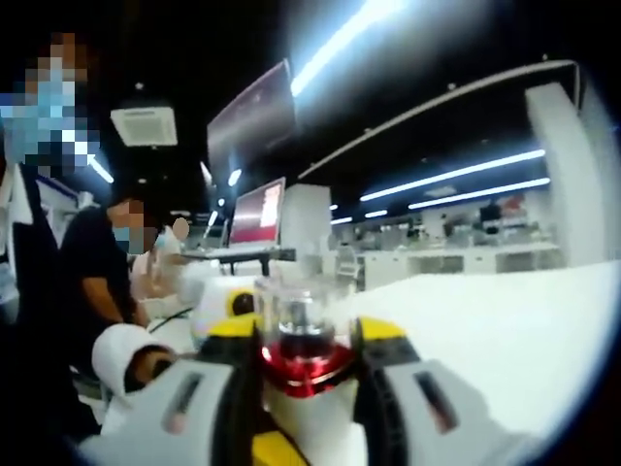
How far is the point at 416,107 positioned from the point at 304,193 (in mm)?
3532

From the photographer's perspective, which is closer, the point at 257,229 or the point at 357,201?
the point at 257,229

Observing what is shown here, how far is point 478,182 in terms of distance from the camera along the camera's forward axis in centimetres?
363.7

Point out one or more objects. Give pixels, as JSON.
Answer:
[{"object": "white table", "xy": [506, 330]}]

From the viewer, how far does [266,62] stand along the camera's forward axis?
153.2 cm

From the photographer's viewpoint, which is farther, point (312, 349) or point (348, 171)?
point (348, 171)

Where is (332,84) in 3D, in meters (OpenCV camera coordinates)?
(0.294, -1.826, 2.065)

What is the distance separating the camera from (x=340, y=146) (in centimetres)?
363.9

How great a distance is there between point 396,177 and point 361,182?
101.5 cm

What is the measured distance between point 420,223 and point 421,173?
128.9 centimetres

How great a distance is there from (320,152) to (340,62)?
227.8 centimetres

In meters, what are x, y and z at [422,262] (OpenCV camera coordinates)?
(1.727, 0.487, 2.721)

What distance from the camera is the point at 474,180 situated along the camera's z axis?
146.02 inches

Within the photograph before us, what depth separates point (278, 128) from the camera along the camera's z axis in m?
0.643

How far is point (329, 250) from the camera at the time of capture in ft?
13.804

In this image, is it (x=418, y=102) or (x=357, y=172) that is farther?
(x=357, y=172)

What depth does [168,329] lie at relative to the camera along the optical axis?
13.59 inches

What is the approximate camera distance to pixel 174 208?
15.380ft
